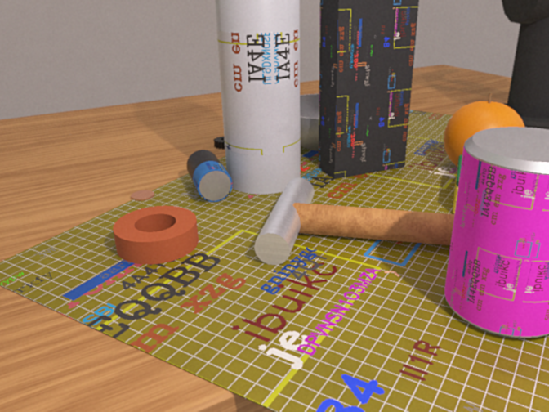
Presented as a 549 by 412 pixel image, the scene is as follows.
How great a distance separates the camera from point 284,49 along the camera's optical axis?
454 mm

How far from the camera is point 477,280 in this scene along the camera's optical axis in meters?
0.293

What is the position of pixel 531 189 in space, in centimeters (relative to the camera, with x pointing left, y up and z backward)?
(-13.1, 0.9, -25.6)

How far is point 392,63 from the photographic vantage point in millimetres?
505

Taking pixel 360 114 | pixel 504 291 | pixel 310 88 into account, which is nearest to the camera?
pixel 504 291

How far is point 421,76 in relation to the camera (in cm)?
103.7

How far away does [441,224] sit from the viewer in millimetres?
387

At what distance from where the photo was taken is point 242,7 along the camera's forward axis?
434mm

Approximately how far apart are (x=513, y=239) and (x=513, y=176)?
0.117 ft

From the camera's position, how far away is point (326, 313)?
1.071 feet

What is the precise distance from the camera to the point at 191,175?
0.504 metres

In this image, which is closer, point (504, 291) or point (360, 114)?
point (504, 291)

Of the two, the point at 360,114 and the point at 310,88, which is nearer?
the point at 360,114

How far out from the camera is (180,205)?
1.587 ft

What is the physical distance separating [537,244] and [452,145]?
268mm

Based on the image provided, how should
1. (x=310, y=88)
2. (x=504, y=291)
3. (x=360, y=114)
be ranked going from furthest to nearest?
(x=310, y=88), (x=360, y=114), (x=504, y=291)

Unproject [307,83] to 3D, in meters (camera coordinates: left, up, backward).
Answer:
(-0.064, 0.235, -0.988)

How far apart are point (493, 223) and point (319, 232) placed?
0.162 metres

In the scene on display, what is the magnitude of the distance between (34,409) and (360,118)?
0.378 m

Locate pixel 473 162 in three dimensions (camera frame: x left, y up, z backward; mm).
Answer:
(-109, 24, -278)

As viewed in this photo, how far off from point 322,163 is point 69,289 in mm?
293

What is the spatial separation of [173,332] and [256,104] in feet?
0.758
